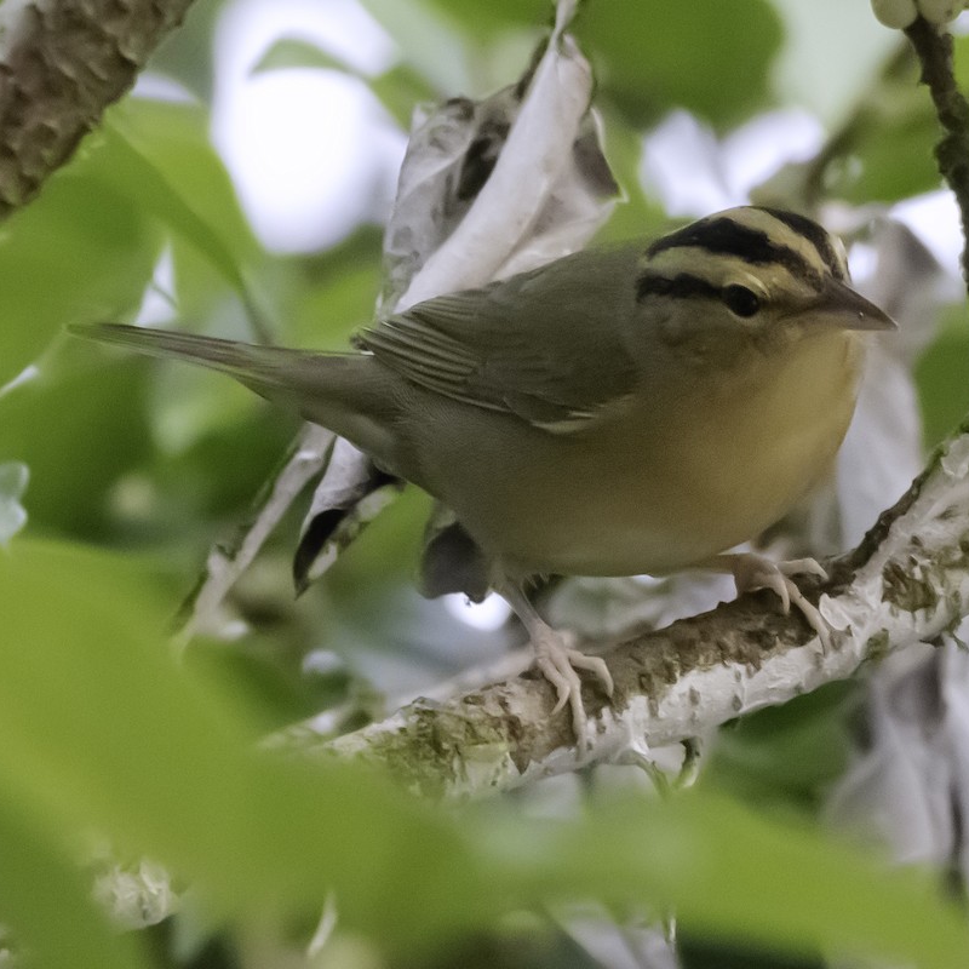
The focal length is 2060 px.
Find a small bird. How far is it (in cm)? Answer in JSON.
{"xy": [598, 405], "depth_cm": 32.5}
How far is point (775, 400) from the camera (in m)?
0.313
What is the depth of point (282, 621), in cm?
32.9
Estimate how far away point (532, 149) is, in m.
0.302
